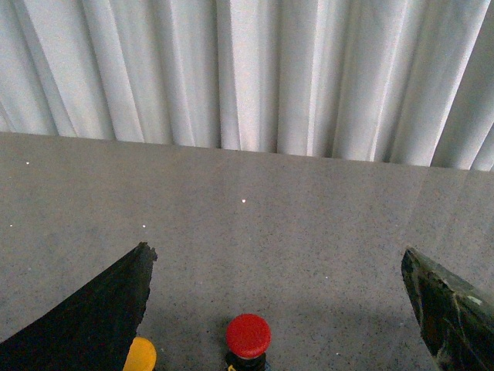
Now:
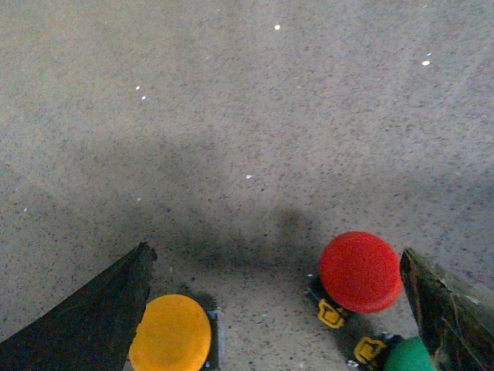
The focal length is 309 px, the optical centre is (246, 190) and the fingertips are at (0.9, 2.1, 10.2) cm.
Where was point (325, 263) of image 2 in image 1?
[229, 331]
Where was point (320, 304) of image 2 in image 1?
[229, 368]
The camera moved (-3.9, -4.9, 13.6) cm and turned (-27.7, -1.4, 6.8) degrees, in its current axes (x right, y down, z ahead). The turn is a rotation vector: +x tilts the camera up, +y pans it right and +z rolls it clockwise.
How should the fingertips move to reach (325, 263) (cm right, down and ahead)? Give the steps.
Same point in image 1: (229, 331)
Lens distortion: small
With the camera's turn undone = (229, 331) rotated by (27.7, 1.4, -6.8) degrees = (245, 174)
Parallax in y = 174 − 263 = -89 px
Pixels from centre = 174 − 190 = -16 px
Depth = (focal length × move down − pixels from centre × move ahead) ÷ parallax = (309 × (-4.9) − (-16) × 13.6) ÷ (-89) = (-1514.1 − (-217.6)) ÷ (-89) = -1296.5 ÷ (-89) = 14.6 cm
Right of the camera = (x − centre x) × depth ÷ focal length = (325 − 246) × 14.6 ÷ 309 = 3.7 cm
Down from the camera = (y − centre y) × depth ÷ focal length = (263 − 190) × 14.6 ÷ 309 = 3.4 cm
Offset = (right, down, depth) − fingertips = (3.7, 3.4, 14.6) − (0.9, 2.1, 10.2) = (2.8, 1.3, 4.4) cm
Between the fingers? no
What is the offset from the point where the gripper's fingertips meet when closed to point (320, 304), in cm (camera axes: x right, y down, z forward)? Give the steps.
Same point in image 1: (229, 368)
Lens distortion: small
With the camera's turn undone = (229, 368) rotated by (27.7, 1.4, -6.8) degrees = (249, 203)
Parallax in y = 203 − 304 = -101 px
Pixels from centre = 203 − 190 = 13 px
Depth = (focal length × move down − pixels from centre × move ahead) ÷ parallax = (309 × (-4.9) − 13 × 13.6) ÷ (-101) = (-1514.1 − 176.8) ÷ (-101) = -1690.9 ÷ (-101) = 16.7 cm
Right of the camera = (x − centre x) × depth ÷ focal length = (320 − 246) × 16.7 ÷ 309 = 4.0 cm
Down from the camera = (y − centre y) × depth ÷ focal length = (304 − 190) × 16.7 ÷ 309 = 6.2 cm
Offset = (right, down, depth) − fingertips = (4.0, 6.2, 16.7) − (0.9, 2.1, 10.2) = (3.1, 4.1, 6.5) cm
Between the fingers? no
